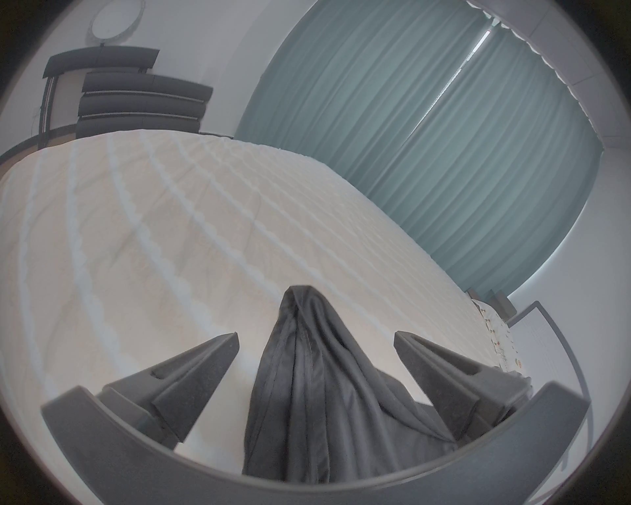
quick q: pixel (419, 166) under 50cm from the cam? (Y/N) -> N
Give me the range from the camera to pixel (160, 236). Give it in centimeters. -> About 14.1cm.
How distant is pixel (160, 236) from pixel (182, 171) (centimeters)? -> I'd say 15.9cm.
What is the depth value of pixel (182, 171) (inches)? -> It's about 8.9in away.
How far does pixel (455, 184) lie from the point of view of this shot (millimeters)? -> 1001mm, roughly.
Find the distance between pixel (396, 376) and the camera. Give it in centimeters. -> It's 18.1cm away.
